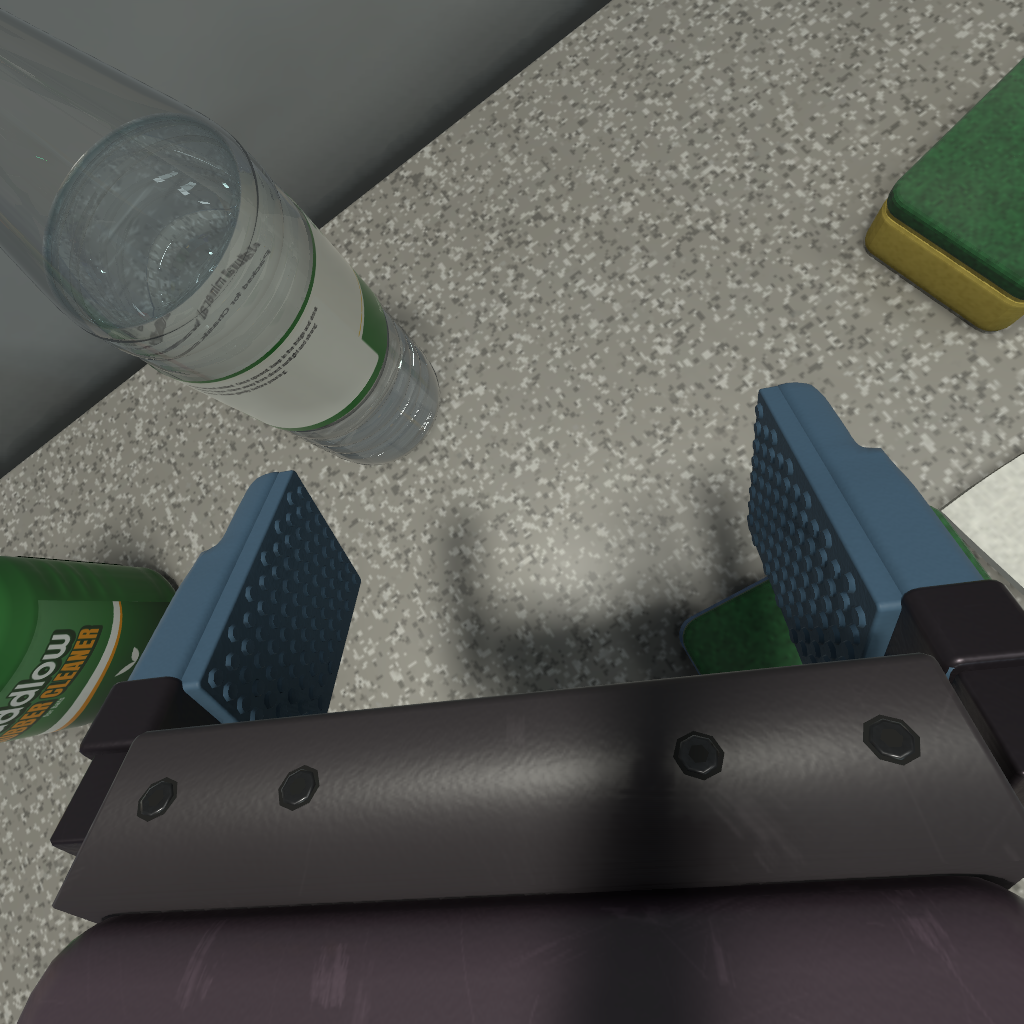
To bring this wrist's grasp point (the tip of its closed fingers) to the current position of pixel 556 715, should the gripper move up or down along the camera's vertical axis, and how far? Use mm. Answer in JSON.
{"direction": "down", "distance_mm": 26}

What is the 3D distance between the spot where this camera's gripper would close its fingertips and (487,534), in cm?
13.0

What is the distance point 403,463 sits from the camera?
0.900ft

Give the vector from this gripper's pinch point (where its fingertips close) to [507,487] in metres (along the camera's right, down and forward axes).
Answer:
(-0.006, -0.008, 0.130)

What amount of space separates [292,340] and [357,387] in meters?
0.04

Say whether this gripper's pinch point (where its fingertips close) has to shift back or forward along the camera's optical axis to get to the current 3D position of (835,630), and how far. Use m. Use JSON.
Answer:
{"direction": "back", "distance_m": 0.043}

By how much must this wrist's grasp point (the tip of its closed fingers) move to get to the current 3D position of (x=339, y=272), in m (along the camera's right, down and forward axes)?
(-0.058, -0.071, 0.052)

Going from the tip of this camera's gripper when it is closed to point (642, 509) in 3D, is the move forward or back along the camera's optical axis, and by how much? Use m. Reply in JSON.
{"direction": "forward", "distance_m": 0.115}

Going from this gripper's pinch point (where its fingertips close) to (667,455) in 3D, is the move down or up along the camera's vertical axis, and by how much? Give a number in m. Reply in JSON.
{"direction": "up", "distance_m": 0.021}

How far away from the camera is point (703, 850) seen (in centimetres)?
5.2

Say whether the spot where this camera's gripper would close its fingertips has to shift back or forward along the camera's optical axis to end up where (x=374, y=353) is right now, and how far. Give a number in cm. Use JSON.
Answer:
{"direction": "forward", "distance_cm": 7.5}

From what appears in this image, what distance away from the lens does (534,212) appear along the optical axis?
280 mm

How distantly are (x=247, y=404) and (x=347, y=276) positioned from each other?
0.171 ft

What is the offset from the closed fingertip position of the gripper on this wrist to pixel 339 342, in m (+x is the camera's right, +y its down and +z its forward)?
(-0.059, -0.051, 0.055)

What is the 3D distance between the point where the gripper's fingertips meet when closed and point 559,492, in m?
0.12

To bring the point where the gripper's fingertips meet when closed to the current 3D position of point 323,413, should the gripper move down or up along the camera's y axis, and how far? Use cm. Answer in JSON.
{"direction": "up", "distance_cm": 3.1}

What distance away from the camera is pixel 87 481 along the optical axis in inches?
12.38

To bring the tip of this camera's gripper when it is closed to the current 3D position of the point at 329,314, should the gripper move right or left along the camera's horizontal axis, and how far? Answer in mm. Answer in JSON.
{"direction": "left", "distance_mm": 59}

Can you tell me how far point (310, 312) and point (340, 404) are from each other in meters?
0.04

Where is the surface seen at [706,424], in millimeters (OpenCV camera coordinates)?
(81, -37, 246)
